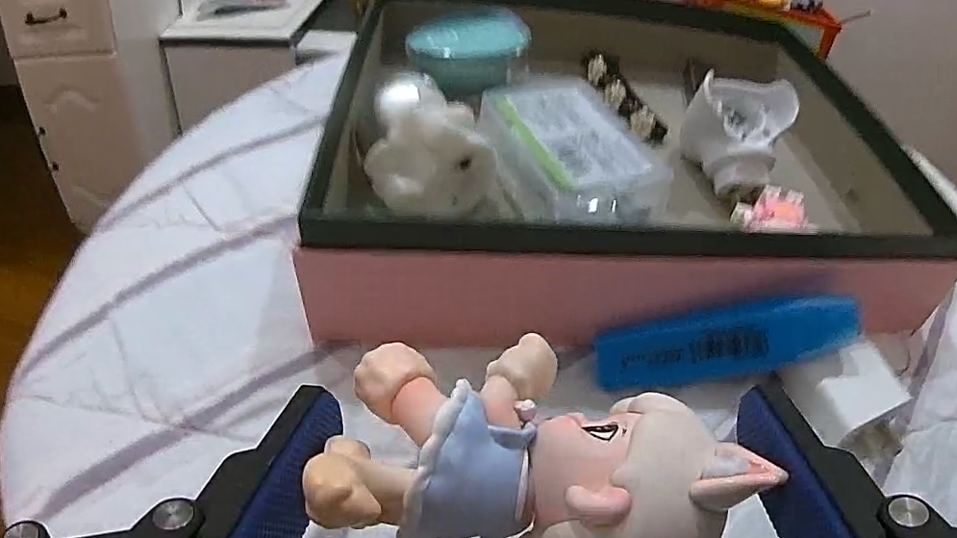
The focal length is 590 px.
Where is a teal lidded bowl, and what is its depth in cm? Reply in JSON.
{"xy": [467, 44], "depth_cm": 31.7}
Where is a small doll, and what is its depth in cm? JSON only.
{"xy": [548, 464], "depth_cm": 9.0}
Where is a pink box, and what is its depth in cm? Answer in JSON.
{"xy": [626, 287], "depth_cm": 19.9}
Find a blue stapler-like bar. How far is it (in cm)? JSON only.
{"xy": [727, 344], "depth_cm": 20.1}
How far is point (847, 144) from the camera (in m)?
0.309
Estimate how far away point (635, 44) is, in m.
0.381
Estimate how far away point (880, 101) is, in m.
1.471
